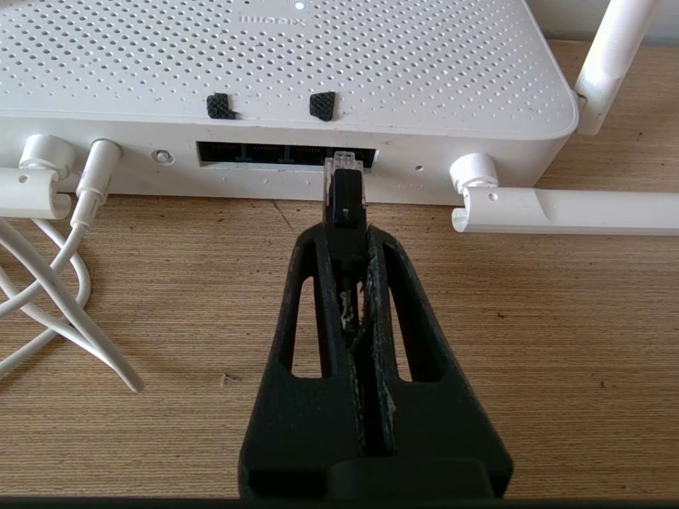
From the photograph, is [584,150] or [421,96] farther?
[584,150]

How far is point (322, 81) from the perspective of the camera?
147mm

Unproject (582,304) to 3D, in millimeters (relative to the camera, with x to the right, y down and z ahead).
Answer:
(79, 16, 156)

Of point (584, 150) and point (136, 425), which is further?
point (584, 150)

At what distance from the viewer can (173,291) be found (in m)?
0.139

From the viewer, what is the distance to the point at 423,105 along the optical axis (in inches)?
5.83

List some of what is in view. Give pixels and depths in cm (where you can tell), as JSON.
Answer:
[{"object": "router", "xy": [249, 77], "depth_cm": 14.4}, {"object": "ethernet cable", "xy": [344, 194]}]

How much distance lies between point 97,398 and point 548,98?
0.546 feet

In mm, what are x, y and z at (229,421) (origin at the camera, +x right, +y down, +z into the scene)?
(-30, 45, 120)

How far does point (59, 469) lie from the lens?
0.355 ft

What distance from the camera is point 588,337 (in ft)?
0.490

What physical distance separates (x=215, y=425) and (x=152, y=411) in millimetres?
17

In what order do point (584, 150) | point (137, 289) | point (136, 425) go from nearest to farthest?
point (136, 425)
point (137, 289)
point (584, 150)

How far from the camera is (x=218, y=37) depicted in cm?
15.2

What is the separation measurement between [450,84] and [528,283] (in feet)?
0.233

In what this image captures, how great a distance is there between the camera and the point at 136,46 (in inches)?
5.71

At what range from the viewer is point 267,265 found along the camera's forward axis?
148mm

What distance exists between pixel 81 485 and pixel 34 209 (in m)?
0.075
